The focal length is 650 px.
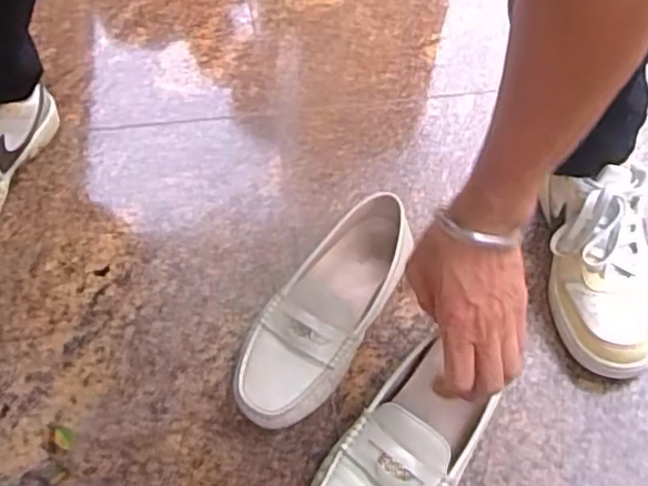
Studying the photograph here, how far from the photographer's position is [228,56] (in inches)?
32.47

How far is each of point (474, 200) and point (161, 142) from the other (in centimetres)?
41.8

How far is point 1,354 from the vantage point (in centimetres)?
56.2

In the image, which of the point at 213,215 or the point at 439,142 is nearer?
the point at 213,215

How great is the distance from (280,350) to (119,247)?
0.682ft

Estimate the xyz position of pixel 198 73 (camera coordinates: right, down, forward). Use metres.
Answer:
(-0.156, -0.209, 0.800)

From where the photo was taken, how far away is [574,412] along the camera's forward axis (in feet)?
1.822

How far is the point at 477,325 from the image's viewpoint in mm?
456

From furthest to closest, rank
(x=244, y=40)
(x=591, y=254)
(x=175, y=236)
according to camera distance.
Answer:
1. (x=244, y=40)
2. (x=175, y=236)
3. (x=591, y=254)

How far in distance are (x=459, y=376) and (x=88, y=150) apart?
18.67 inches

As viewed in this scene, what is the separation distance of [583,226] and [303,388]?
0.940 feet

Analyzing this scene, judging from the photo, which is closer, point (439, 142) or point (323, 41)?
point (439, 142)

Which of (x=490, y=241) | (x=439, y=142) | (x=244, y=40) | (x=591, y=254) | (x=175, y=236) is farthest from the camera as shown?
(x=244, y=40)

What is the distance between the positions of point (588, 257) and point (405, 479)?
0.262 meters

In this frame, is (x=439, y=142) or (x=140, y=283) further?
(x=439, y=142)

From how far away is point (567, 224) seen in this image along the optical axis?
59.5 cm

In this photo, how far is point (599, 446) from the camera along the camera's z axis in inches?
21.21

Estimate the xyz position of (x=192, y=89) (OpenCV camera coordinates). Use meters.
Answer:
(-0.159, -0.186, 0.784)

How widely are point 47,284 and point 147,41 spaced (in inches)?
14.95

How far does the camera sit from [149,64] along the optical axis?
0.805 meters

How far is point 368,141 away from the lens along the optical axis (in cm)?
74.5

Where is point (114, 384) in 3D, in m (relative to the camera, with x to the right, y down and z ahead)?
(-0.178, 0.120, 0.551)

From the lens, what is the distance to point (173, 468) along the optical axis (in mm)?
510
